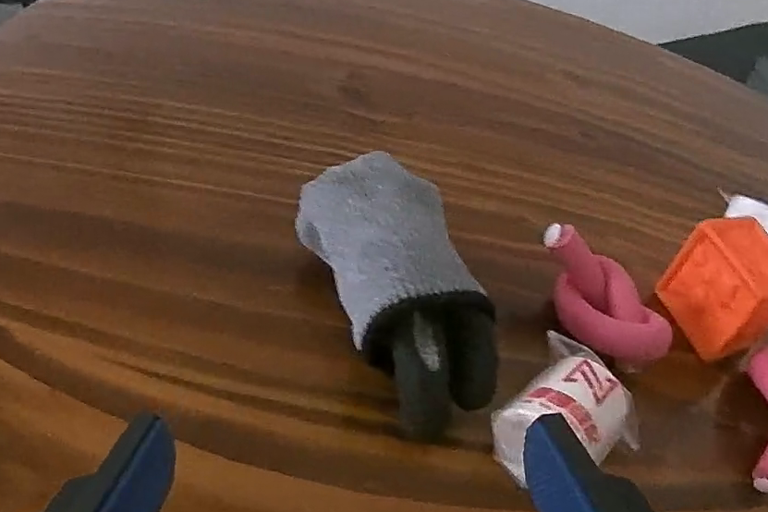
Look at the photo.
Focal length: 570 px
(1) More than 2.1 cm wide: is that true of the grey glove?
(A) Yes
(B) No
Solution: A
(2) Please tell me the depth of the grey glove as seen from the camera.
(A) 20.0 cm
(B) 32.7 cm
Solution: A
